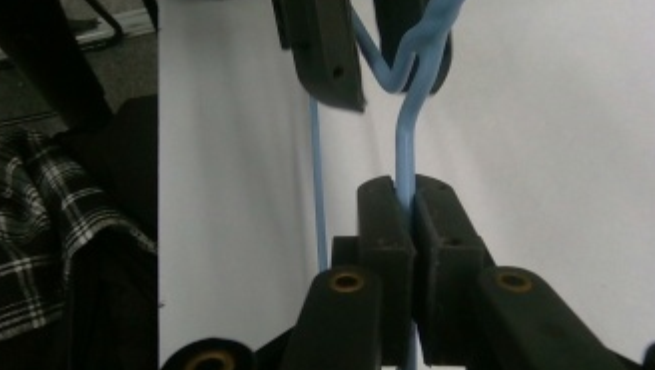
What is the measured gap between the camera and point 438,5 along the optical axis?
85mm

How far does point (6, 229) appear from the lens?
0.300 m

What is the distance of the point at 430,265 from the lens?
77 millimetres

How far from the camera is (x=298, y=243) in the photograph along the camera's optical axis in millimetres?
243

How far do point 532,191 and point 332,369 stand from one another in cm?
21.8

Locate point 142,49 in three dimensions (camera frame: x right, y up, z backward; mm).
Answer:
(-484, 358, -1188)

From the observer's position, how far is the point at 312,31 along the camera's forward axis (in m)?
0.101

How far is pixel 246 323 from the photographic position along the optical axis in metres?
0.229

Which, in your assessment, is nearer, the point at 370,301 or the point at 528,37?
the point at 370,301

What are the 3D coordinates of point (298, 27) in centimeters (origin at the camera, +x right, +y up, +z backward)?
(-0.7, 3.7, -10.3)

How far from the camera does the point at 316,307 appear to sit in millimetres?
66

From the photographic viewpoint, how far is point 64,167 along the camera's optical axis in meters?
0.347

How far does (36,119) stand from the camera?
1181mm

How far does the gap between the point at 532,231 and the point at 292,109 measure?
0.161 meters

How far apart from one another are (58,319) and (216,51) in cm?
20.2

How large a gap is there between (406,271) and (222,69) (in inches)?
10.07

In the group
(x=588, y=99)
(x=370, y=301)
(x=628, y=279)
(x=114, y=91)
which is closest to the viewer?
(x=370, y=301)

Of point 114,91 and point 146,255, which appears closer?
point 146,255

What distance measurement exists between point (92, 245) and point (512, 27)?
0.324 metres

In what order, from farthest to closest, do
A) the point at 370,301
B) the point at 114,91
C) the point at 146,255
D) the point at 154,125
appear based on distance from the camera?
the point at 114,91 > the point at 154,125 > the point at 146,255 > the point at 370,301

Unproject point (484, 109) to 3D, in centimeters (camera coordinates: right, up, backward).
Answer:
(9.7, 4.7, -26.3)

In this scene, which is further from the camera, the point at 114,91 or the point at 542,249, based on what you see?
the point at 114,91

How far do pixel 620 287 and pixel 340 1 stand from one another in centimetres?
20.7
